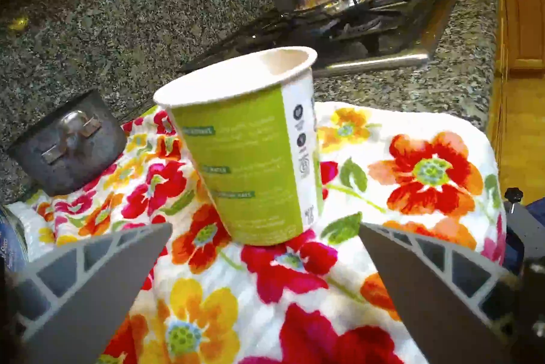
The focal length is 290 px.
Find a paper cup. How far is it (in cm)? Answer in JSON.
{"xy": [241, 112], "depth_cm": 12.1}
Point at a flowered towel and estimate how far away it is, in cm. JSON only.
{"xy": [281, 344], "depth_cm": 12.4}
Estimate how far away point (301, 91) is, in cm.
13.1
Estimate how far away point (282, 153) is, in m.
0.135
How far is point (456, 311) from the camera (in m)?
0.061
